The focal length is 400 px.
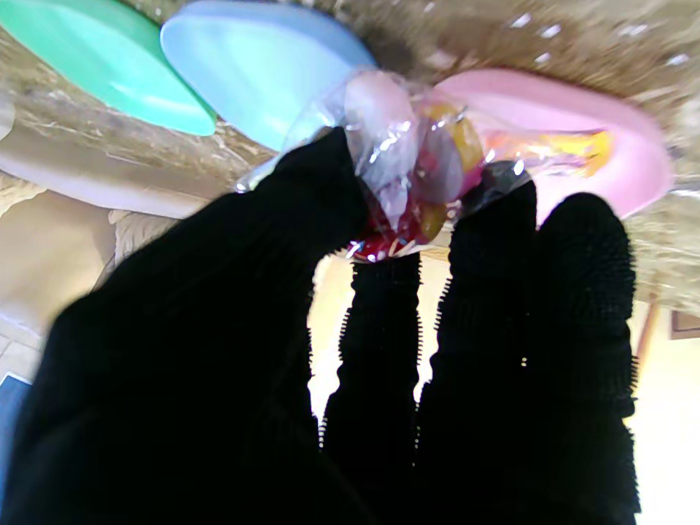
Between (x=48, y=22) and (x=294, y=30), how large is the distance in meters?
0.187

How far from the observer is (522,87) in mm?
179

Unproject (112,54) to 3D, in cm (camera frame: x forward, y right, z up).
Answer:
(26.8, -16.1, 14.1)

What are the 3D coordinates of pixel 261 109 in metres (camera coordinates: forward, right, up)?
(0.258, -0.057, 0.099)

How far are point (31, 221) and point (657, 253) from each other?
79.7 centimetres

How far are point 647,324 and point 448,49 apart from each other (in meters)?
0.419

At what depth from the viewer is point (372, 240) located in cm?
10.5

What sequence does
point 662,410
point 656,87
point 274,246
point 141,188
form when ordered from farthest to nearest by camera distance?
point 141,188
point 662,410
point 656,87
point 274,246

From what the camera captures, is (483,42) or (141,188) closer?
(483,42)

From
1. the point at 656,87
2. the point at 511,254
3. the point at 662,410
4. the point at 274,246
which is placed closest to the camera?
the point at 274,246

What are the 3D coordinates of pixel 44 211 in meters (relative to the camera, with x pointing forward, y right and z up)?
(0.613, -0.477, 0.079)

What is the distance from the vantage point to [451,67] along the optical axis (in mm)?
198

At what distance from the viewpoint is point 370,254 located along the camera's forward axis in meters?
0.109

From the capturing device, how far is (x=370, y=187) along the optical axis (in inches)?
3.81

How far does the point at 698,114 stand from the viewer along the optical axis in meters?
0.176

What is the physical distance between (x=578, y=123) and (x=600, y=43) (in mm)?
31

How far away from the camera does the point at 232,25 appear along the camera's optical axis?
191mm

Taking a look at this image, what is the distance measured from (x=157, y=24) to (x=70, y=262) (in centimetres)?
45.1

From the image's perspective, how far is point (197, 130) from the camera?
33.3 cm

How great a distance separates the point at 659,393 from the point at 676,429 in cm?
3.9

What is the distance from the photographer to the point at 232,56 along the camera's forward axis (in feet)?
0.725

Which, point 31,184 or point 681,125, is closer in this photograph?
point 681,125
